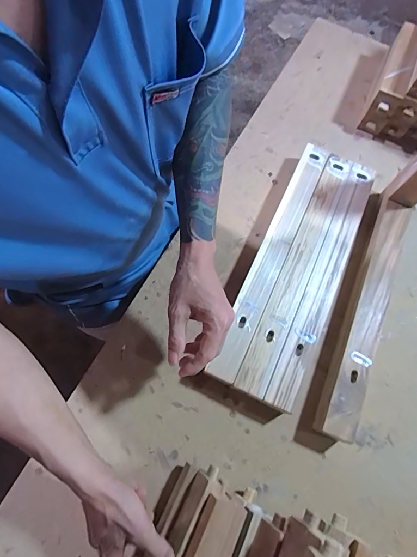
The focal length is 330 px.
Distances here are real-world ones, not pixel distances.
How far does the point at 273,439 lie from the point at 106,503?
0.248m

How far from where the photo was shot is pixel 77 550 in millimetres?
439

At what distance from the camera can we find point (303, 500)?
47.0 cm

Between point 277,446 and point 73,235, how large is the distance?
407 mm

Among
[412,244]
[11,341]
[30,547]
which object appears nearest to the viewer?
[11,341]

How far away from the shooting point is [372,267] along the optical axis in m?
0.539

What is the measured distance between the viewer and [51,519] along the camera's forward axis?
447 millimetres

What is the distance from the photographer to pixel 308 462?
488 millimetres

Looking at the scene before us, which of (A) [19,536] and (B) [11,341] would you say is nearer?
(B) [11,341]

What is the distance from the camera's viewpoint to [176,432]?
1.608ft

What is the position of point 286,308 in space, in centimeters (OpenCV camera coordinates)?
(12.1, 4.6, 51.7)

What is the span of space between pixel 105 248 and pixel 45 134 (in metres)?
0.182

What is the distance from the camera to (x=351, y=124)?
0.705 m

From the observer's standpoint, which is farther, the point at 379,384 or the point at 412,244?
the point at 412,244

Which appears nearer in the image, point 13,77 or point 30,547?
point 13,77

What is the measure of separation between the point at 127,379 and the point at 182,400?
0.295 feet

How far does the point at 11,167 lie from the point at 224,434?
43.1 centimetres

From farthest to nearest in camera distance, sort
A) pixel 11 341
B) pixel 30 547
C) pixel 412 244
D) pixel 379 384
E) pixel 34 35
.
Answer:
pixel 412 244 → pixel 379 384 → pixel 30 547 → pixel 11 341 → pixel 34 35

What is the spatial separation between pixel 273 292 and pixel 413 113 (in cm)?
44.7

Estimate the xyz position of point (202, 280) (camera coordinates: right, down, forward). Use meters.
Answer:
(-0.007, 0.002, 0.386)

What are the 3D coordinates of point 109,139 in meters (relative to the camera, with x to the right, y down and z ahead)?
(-0.080, -0.113, 0.272)

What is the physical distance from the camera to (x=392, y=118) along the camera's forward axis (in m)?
0.659

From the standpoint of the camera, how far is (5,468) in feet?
4.325
